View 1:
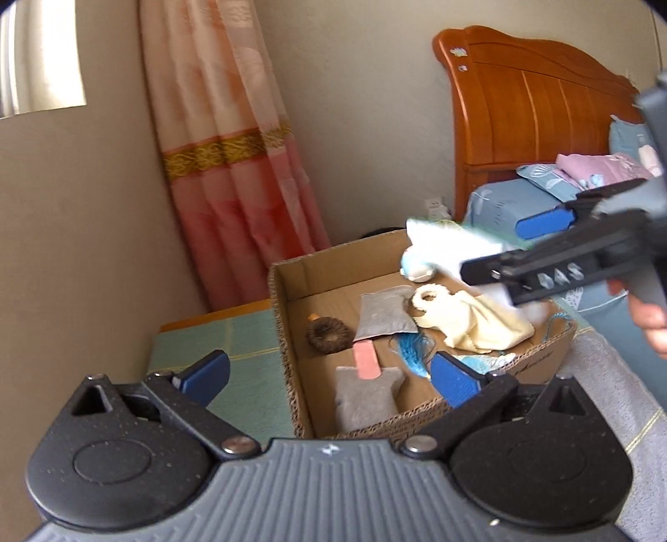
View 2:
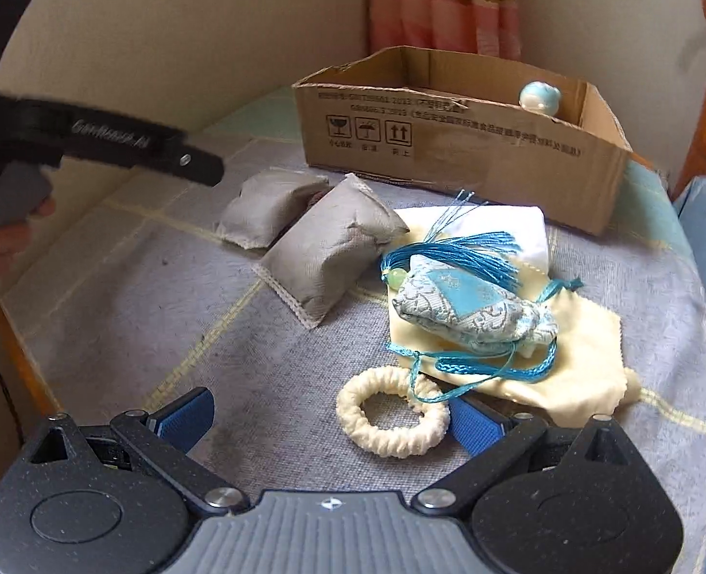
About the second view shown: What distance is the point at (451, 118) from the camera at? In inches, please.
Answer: 8.8
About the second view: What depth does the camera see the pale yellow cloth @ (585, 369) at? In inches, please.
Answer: 5.8
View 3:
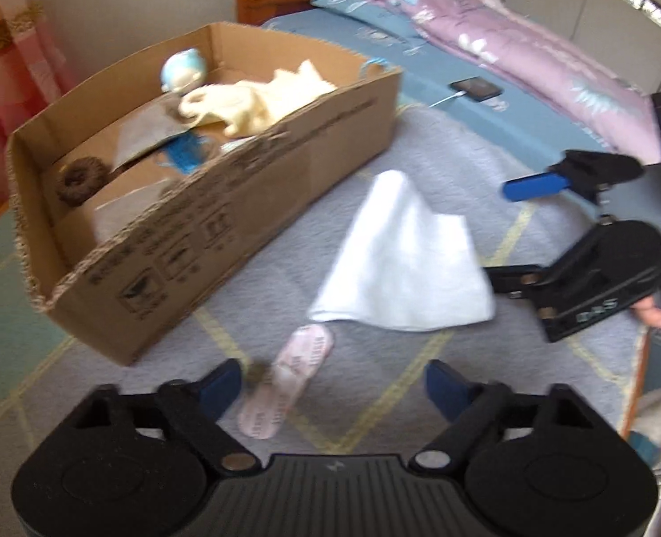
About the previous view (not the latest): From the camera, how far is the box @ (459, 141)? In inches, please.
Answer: 9.1
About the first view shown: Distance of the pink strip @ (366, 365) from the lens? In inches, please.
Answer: 11.4
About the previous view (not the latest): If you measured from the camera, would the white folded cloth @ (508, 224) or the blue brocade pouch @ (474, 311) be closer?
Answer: blue brocade pouch
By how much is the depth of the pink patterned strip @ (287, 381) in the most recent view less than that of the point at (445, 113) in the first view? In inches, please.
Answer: 34.9
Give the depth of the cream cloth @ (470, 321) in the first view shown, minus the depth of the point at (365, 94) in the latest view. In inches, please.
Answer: 4.4
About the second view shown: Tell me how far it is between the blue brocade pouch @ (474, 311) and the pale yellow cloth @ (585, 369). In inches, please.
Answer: 2.8
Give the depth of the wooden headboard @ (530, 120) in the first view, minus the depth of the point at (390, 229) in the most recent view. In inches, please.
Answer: 29.2
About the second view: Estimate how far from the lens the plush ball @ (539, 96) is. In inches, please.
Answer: 13.0
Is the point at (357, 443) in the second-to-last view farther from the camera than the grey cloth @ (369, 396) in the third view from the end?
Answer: No
